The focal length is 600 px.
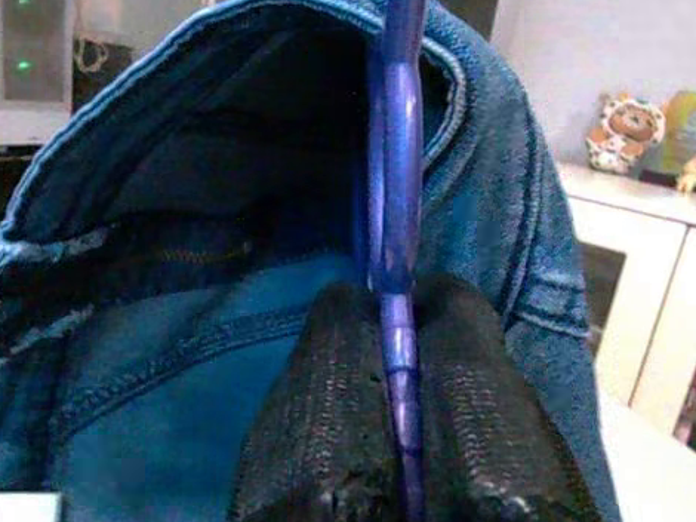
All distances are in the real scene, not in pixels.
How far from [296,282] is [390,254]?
0.08m

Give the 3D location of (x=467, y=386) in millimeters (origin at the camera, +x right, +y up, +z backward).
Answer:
(13, -14, -67)

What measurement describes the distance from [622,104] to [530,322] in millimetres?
1117

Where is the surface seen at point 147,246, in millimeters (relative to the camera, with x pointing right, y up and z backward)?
(-54, 4, -158)

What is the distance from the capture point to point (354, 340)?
7.5cm

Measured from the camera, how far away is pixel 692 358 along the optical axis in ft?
2.83

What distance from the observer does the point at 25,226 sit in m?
0.14

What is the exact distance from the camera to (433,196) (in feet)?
0.36

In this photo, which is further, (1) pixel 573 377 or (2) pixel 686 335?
(2) pixel 686 335

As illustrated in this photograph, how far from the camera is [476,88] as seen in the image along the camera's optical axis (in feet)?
0.35

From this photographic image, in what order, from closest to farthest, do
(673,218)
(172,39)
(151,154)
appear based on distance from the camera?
(172,39) < (151,154) < (673,218)

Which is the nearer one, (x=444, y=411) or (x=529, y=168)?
(x=444, y=411)

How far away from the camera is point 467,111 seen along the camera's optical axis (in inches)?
4.20

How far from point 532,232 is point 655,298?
85.6 centimetres

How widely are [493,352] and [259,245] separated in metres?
0.10

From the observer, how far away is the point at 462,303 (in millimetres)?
83

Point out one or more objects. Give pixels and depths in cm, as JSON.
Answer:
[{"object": "blue stem", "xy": [391, 184], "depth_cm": 8.5}]

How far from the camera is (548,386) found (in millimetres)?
119
